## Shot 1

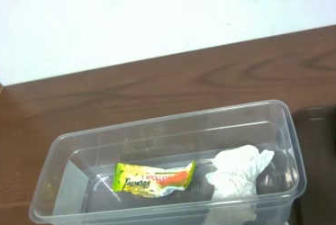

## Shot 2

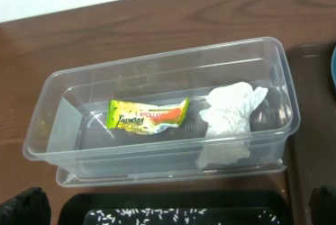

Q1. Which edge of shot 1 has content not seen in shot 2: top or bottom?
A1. top

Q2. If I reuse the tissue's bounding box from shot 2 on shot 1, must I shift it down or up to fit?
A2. down

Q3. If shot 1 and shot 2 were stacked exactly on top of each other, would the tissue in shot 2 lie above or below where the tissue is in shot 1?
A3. above

